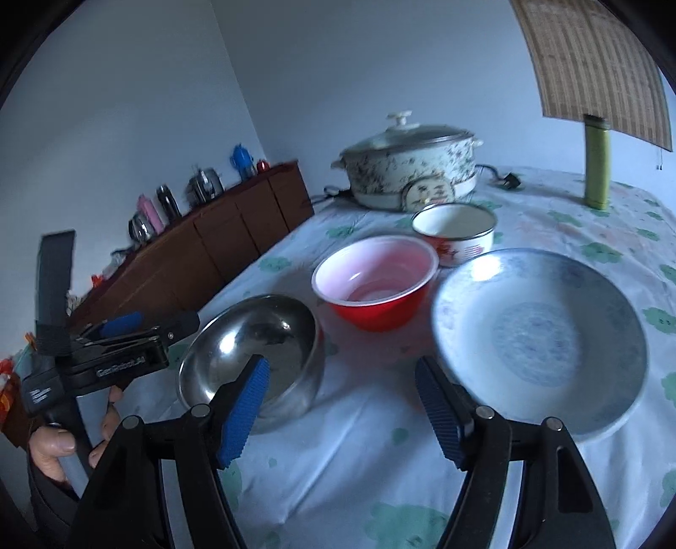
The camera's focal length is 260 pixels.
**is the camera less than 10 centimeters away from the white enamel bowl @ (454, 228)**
no

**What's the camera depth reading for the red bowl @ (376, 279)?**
about 28.8 centimeters

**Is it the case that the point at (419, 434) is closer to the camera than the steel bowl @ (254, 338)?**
yes

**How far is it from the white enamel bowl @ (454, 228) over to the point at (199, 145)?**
about 240.3 centimeters

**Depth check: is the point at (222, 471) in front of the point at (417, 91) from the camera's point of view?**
yes

